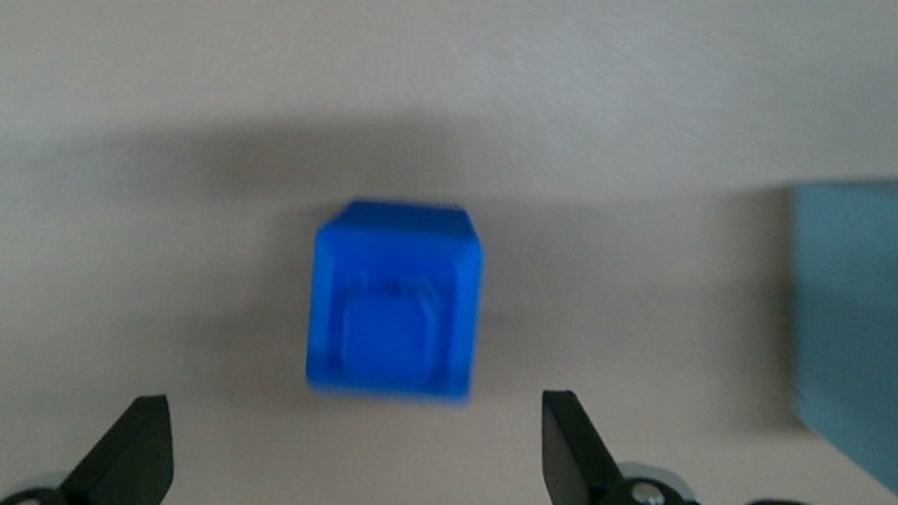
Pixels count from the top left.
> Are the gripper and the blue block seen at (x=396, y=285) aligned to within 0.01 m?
No
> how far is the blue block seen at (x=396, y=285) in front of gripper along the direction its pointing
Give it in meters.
0.018 m
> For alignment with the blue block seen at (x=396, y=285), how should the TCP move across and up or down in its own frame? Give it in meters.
Right: 0.008 m; up: 0.021 m
